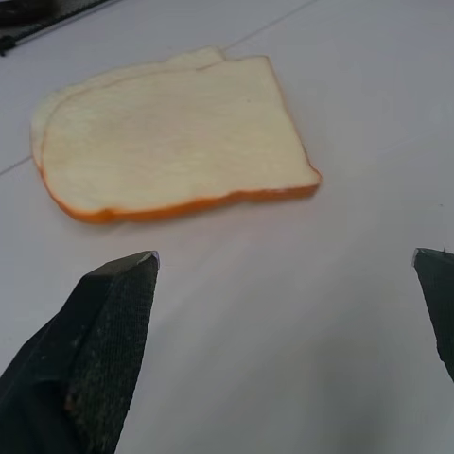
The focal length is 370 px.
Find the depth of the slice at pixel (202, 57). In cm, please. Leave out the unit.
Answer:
26.0
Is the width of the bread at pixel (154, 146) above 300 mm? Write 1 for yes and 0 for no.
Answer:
0
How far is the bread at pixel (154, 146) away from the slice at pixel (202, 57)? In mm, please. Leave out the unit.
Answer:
93
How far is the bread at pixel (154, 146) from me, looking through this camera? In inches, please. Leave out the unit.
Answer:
8.2
